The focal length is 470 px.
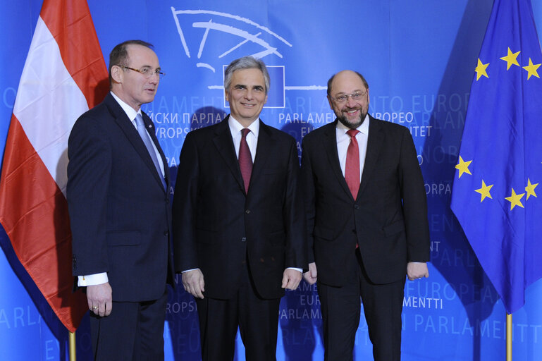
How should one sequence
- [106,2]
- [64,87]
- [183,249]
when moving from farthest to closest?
[106,2] > [64,87] > [183,249]

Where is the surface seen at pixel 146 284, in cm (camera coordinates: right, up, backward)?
(-54, -45, -203)

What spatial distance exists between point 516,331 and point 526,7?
2180 millimetres

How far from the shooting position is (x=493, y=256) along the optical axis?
2.90m

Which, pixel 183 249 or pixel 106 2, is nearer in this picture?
pixel 183 249

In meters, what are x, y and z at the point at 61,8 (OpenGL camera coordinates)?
(-1.22, 1.00, -2.72)

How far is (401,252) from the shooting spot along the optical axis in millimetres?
2422

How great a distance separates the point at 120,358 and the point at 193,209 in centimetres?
74

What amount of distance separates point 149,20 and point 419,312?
286 cm

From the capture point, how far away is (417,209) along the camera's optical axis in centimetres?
240

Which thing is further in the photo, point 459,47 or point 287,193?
point 459,47

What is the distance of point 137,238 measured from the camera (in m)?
1.98

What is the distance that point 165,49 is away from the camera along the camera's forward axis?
329cm

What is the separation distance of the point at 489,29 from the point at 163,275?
243 cm

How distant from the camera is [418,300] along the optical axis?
343 cm

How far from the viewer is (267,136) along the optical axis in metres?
2.38

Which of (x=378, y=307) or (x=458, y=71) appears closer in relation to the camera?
(x=378, y=307)

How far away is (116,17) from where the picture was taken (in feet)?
10.6

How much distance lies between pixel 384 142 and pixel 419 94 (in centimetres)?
110

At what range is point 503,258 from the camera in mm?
2889

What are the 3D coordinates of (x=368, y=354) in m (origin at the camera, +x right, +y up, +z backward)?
(0.73, -1.30, -3.48)

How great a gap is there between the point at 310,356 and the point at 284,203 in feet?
5.50

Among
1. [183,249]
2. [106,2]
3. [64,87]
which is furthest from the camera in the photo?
[106,2]
